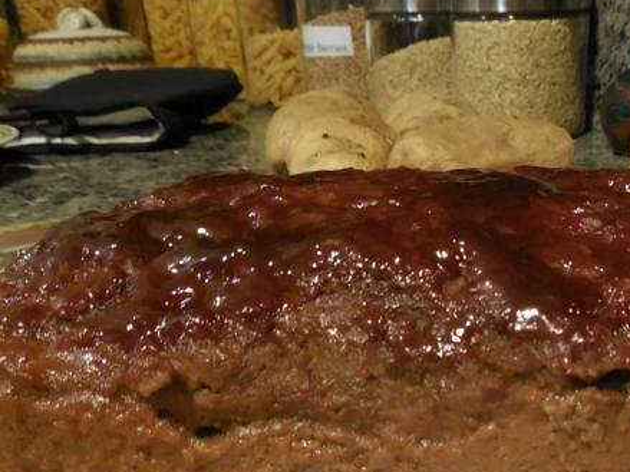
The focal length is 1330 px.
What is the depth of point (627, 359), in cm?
52.1
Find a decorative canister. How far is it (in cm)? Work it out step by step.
Position in the image: (75, 52)
Endpoints: (12, 65), (145, 43)
Apparent size = √((145 - 12)² + (65 - 43)²) = 135 px
Physical size ≈ 12.5 cm
Depth = focal length × physical size / apparent size = 1330 × 12.5 / 135 = 123.1 cm
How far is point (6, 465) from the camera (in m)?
0.551
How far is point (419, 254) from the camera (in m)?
0.534
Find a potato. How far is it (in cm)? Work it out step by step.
Position in the image: (484, 144)
Endpoints: (392, 148), (573, 142)
Apparent size = √((573 - 392)² + (148 - 142)²) = 181 px
Physical size ≈ 11.3 cm
Depth = focal length × physical size / apparent size = 1330 × 11.3 / 181 = 83.0 cm
